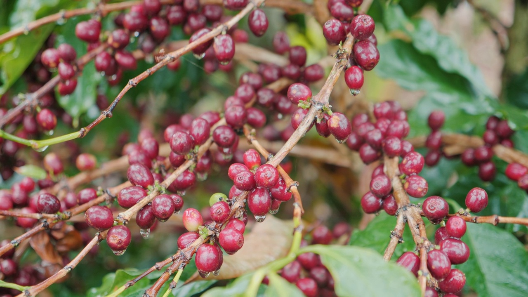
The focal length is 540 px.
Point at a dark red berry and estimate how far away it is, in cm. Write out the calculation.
Position in the image: (438, 263)
Endpoints: (433, 249), (443, 278)
Span in pixels = √((443 − 433)² + (278 − 249)²) = 31 px
Physical span ≈ 1.4 cm
Distance from the camera = focal length × physical span ÷ span in pixels = 540 × 1.4 ÷ 31 = 24.4 cm
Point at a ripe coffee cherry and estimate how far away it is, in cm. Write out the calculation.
Position in the image: (207, 259)
Endpoints: (203, 276), (209, 244)
Span in pixels = √((209 − 203)² + (276 − 244)²) = 33 px
Physical span ≈ 1.5 cm
Distance from the camera = focal length × physical span ÷ span in pixels = 540 × 1.5 ÷ 33 = 24.5 cm
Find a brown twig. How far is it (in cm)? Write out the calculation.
Position in the image: (395, 236)
Endpoints: (386, 260), (403, 211)
Span in pixels = √((403 − 386)² + (260 − 211)²) = 52 px
Physical span ≈ 2.5 cm
Distance from the camera = focal length × physical span ÷ span in pixels = 540 × 2.5 ÷ 52 = 26.0 cm
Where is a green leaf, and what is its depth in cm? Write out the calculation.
Position in the image: (365, 272)
Endpoints: (300, 251), (420, 292)
Span in pixels = √((420 − 300)² + (292 − 251)²) = 127 px
Physical span ≈ 5.1 cm
Distance from the camera = focal length × physical span ÷ span in pixels = 540 × 5.1 ÷ 127 = 21.7 cm
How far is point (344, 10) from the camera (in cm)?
31.1
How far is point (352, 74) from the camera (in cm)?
28.1
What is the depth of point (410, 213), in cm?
26.6
